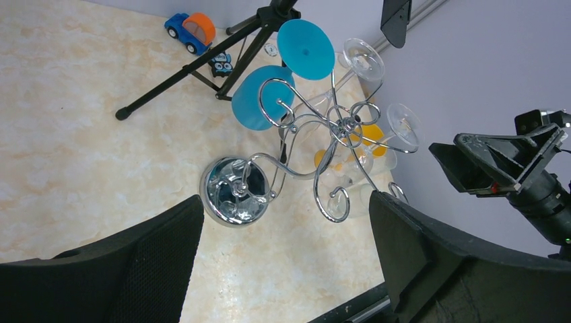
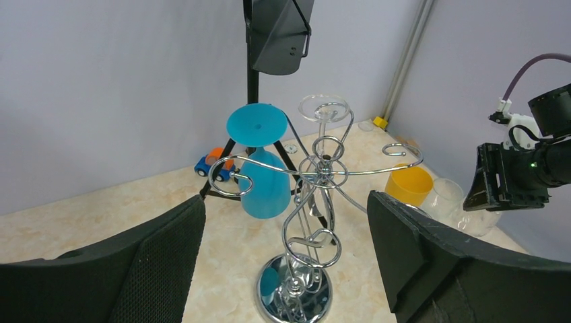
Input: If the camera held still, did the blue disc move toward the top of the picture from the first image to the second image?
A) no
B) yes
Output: A)
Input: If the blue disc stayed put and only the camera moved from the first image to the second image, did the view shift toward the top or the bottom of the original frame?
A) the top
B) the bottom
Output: A)
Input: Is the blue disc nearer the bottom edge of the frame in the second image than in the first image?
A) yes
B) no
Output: A)
